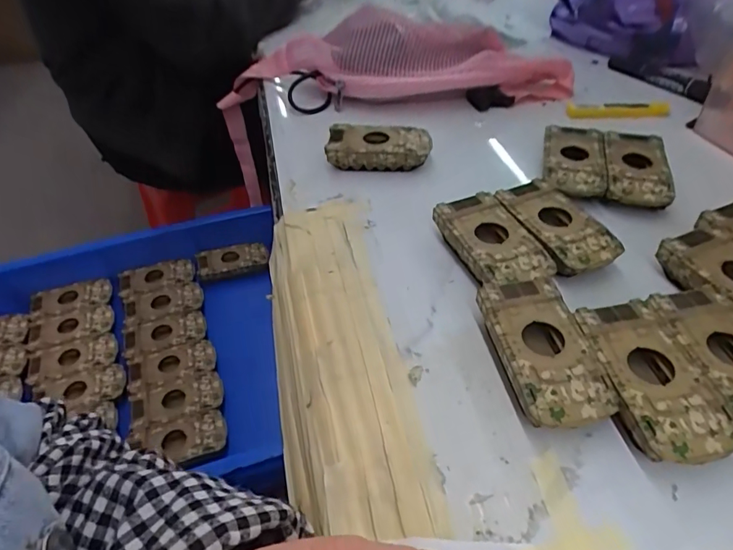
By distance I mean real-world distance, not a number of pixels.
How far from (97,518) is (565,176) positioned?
0.390 metres

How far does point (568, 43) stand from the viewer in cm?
65.2

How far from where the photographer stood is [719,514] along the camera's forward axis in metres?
0.235

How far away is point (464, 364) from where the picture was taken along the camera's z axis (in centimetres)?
30.3

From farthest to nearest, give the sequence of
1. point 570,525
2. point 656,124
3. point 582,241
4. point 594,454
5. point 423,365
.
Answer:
point 656,124 > point 582,241 > point 423,365 > point 594,454 > point 570,525

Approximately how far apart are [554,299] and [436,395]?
9.6 centimetres

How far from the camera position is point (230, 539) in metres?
0.180

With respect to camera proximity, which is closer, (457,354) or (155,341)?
(457,354)

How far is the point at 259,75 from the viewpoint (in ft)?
2.009

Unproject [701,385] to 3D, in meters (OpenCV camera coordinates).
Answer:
(0.179, 0.059, 0.261)

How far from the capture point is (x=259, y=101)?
1.966 feet

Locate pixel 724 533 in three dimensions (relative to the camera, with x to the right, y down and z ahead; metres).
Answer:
(0.169, 0.122, 0.230)

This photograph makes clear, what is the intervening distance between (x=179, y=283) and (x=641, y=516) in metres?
0.580

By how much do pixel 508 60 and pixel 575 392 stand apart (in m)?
0.408

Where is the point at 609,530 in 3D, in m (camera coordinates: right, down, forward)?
(0.117, 0.123, 0.234)

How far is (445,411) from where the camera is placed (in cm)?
28.2

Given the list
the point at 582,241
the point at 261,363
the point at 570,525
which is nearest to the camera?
the point at 570,525

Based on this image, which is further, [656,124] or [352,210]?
[656,124]

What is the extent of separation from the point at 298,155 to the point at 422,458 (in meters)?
0.295

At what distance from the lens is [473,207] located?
37.4 cm

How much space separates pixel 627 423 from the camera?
255mm

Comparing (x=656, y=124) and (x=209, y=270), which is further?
(x=209, y=270)

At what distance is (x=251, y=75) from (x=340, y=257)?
0.366 meters
